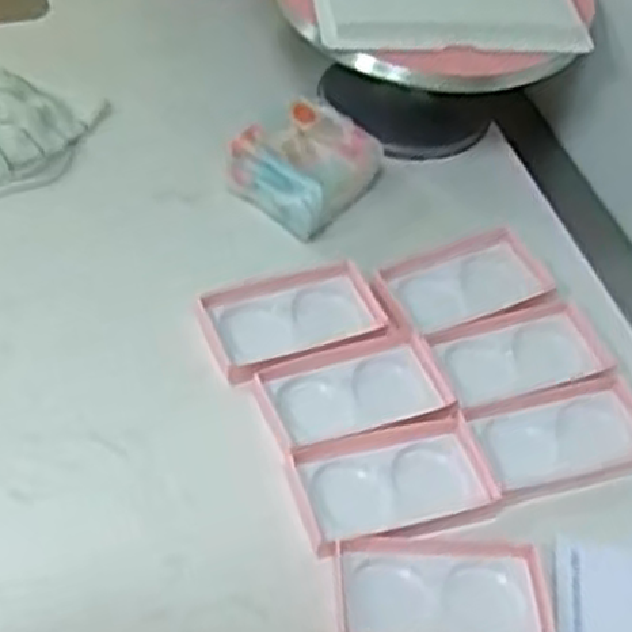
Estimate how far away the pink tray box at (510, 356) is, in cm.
84.0
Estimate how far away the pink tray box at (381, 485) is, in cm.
74.5
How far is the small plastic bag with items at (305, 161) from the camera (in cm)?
94.5
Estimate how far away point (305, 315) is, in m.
0.831
